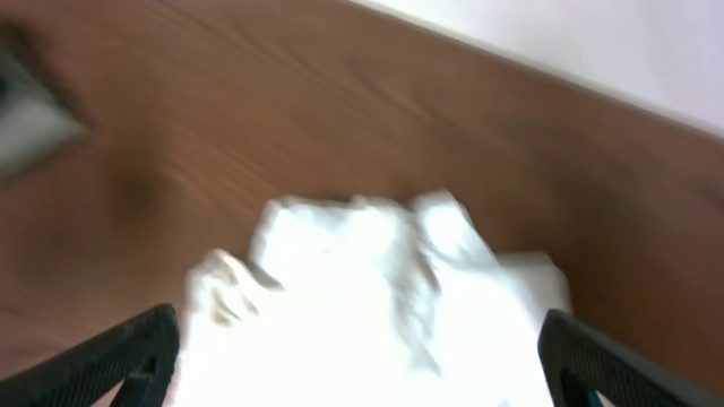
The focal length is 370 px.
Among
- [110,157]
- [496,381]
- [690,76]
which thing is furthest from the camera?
[110,157]

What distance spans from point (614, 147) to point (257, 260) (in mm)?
412

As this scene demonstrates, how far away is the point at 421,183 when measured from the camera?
1.344 feet

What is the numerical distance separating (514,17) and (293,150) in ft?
0.971

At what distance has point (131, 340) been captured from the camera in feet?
0.250

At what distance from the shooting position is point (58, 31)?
1.693 feet

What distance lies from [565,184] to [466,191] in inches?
4.30

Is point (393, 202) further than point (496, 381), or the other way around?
point (393, 202)

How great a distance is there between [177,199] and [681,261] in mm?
538

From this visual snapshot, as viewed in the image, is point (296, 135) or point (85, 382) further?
point (296, 135)

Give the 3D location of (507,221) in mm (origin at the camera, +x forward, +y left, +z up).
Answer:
(391, -159, -21)

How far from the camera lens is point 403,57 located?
477 millimetres

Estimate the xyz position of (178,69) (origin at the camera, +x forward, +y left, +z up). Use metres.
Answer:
(0.483, 0.239, 0.175)

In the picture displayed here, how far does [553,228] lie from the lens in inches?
15.19

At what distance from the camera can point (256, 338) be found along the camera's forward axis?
0.328m

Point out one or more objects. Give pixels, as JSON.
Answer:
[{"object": "white T-shirt", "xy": [362, 305]}]

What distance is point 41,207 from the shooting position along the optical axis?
0.415 m

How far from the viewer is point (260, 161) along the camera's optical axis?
1.402 ft
